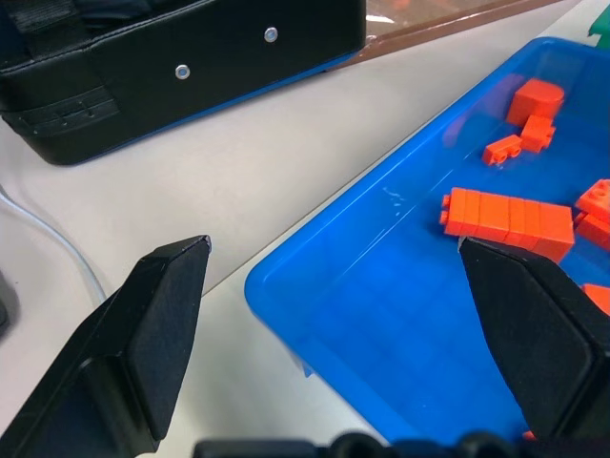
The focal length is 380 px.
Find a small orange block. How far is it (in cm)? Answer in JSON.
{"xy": [505, 148], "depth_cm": 28.6}
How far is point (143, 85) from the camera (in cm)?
30.6
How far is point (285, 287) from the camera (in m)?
0.20
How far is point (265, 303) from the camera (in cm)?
17.3
